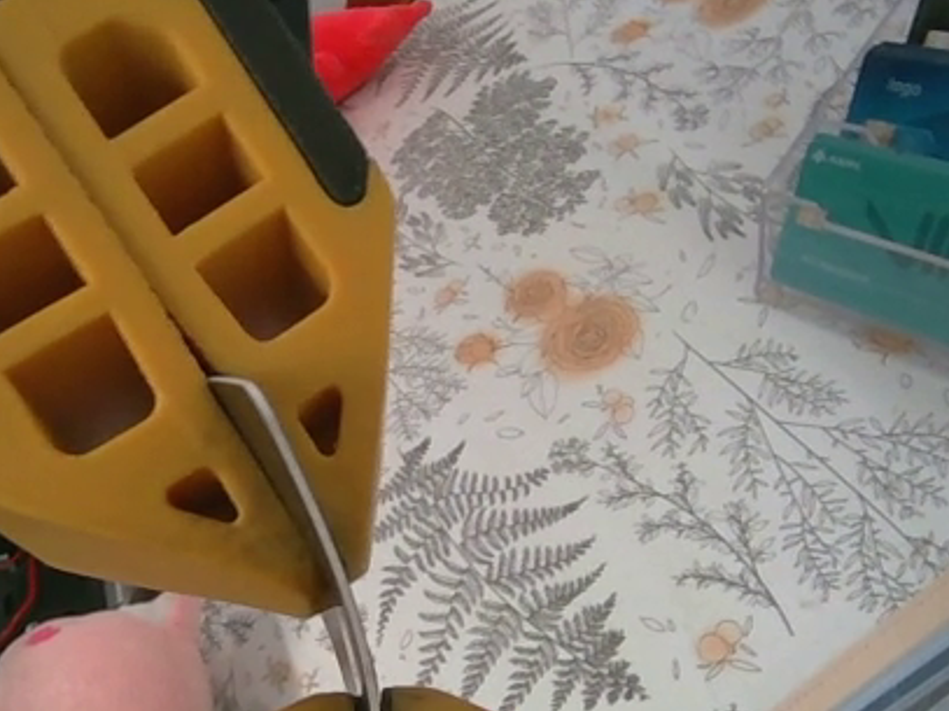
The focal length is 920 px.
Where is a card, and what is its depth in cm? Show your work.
Position in the image: (947, 210)
Opposite edges: (884, 325), (940, 162)
Span in pixels = √((940 − 884)² + (325 − 162)²) = 172 px
Actual span ≈ 5.8 cm
Distance = focal length × actual span / span in pixels = 920 × 5.8 / 172 = 31.0 cm
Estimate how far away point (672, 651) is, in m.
0.314
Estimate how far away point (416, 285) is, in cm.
49.1
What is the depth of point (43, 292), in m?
0.091
